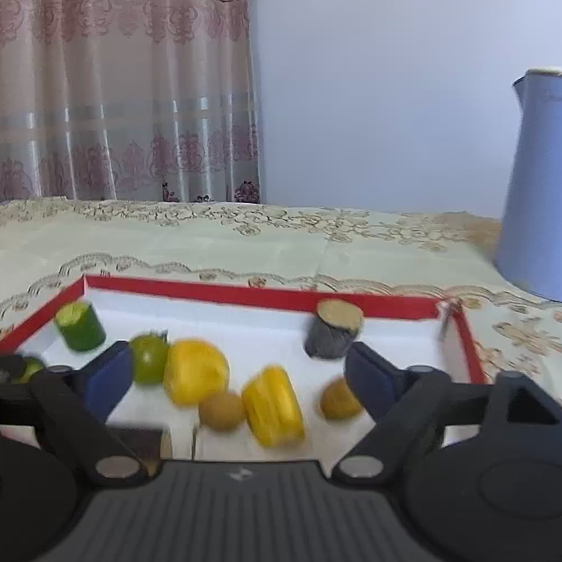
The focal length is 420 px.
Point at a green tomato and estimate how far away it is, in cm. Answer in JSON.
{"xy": [148, 347], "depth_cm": 25.9}
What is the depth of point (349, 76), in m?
1.091
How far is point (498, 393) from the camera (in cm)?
7.2
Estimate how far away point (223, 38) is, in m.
1.241
